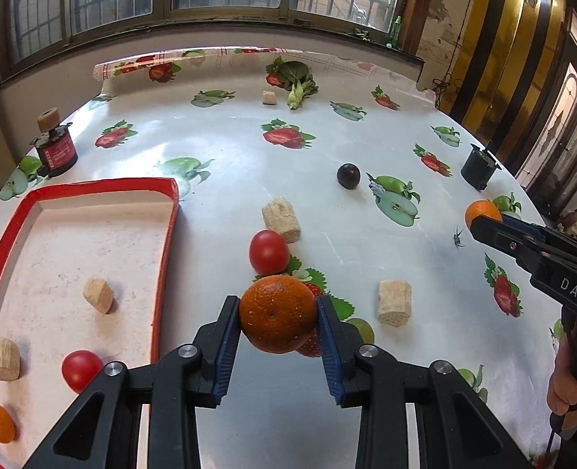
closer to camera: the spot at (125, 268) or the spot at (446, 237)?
The spot at (125, 268)
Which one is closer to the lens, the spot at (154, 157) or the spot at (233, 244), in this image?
The spot at (233, 244)
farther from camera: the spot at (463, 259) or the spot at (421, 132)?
The spot at (421, 132)
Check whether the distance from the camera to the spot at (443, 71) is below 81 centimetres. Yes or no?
No
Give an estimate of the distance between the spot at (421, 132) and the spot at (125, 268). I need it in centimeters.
Around 57.6 centimetres
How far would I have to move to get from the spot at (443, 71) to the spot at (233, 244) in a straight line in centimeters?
Around 156.7 centimetres
